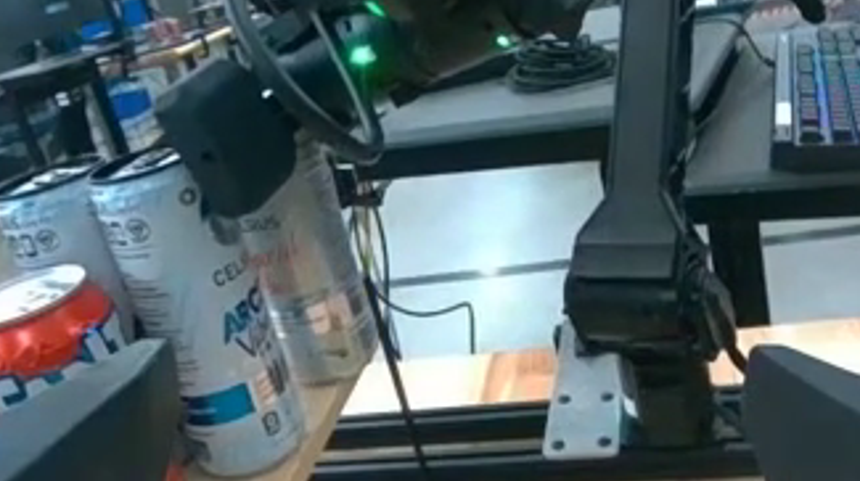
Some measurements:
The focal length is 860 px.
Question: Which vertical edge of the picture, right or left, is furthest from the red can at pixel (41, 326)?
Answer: right

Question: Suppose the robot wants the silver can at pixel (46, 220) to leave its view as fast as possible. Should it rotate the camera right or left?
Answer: right

